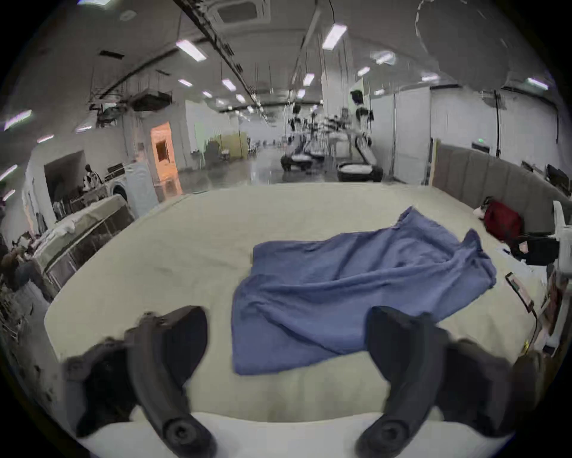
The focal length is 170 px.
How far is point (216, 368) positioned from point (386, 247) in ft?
1.463

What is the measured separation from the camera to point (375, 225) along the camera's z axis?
50.6 cm

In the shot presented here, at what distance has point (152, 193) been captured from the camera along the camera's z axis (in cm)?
210.8

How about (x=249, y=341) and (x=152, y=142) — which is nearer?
(x=249, y=341)

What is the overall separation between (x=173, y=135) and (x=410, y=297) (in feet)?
25.584

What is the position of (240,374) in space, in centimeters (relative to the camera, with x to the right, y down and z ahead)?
(-6.2, 19.7, 16.9)

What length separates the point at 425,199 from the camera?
0.717 m

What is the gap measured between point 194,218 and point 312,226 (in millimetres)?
482

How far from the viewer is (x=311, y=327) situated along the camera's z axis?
0.767ft

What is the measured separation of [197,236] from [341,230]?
460 mm

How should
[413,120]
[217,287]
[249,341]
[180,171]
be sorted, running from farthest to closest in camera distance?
1. [180,171]
2. [413,120]
3. [217,287]
4. [249,341]

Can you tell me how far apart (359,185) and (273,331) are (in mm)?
961

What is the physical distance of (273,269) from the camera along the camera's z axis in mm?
358

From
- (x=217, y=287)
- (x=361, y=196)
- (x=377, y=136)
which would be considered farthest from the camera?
(x=377, y=136)

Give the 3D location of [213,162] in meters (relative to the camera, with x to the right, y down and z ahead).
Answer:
(-2.886, -2.644, 6.022)

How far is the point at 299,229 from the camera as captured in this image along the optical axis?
50.8 centimetres

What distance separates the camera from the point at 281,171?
13.234 ft

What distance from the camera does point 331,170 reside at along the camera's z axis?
372.4 cm

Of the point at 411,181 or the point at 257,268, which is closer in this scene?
the point at 257,268

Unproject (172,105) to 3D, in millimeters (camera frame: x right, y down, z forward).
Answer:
(-4457, -4887, 4462)

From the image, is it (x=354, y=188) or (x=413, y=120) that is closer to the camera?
(x=354, y=188)

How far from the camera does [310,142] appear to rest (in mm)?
4524

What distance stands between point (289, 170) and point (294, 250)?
3529mm
